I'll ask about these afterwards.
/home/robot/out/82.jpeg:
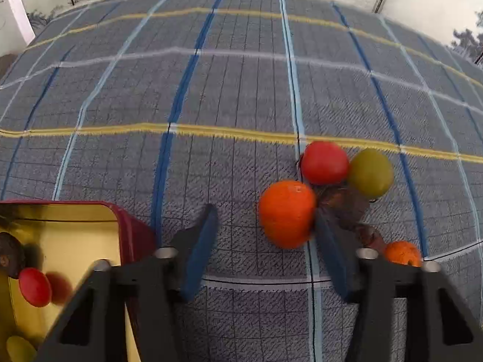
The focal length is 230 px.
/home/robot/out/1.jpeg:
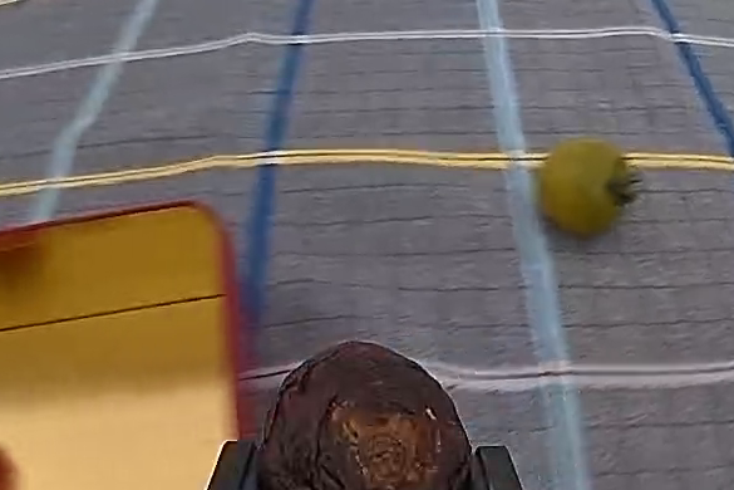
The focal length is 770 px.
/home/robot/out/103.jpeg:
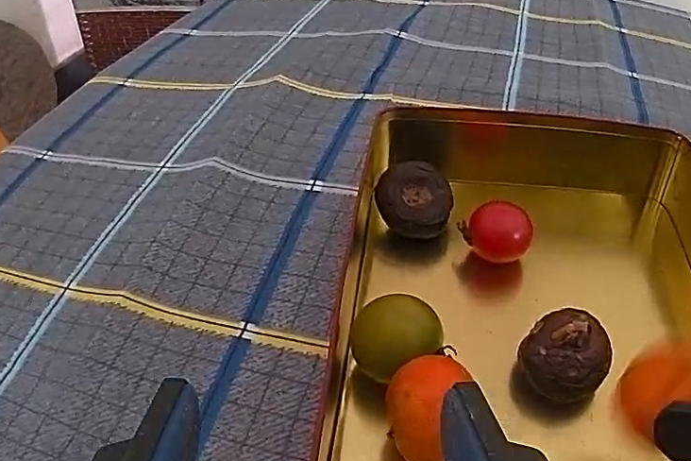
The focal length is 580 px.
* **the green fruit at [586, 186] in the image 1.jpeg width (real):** 1.4 inches
